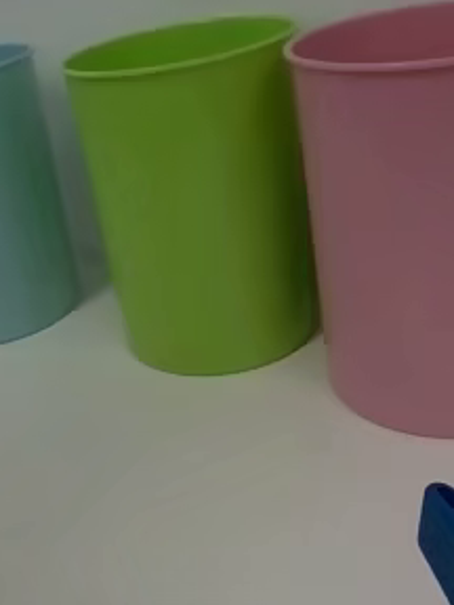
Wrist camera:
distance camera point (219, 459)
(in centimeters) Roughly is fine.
50 cm.
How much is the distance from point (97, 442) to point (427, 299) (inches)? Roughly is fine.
Straight line: 9 in.
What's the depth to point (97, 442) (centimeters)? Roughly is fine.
That's 53 cm.
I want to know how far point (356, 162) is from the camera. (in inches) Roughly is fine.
It's about 17 in away.
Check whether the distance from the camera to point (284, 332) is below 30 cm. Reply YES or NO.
NO
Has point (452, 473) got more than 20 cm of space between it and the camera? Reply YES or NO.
YES
